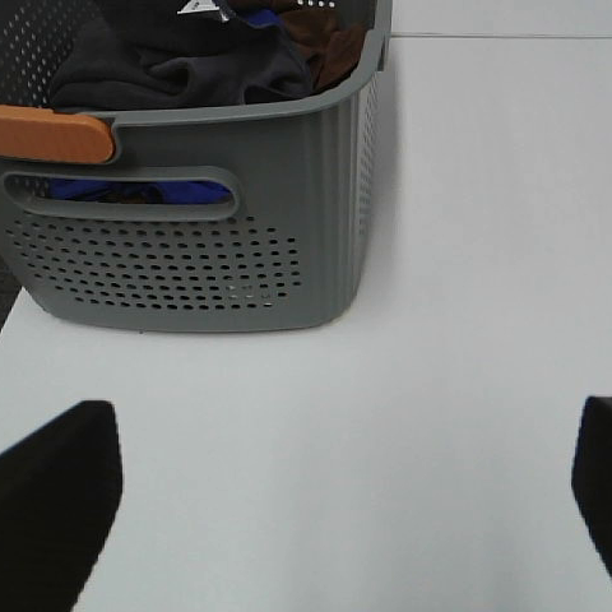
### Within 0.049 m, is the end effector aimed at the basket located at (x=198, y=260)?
No

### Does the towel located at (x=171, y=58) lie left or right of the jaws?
Left

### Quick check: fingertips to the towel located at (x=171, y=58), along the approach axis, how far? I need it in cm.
About 35.6 cm

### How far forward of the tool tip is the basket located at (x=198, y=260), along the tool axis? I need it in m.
About 0.249 m

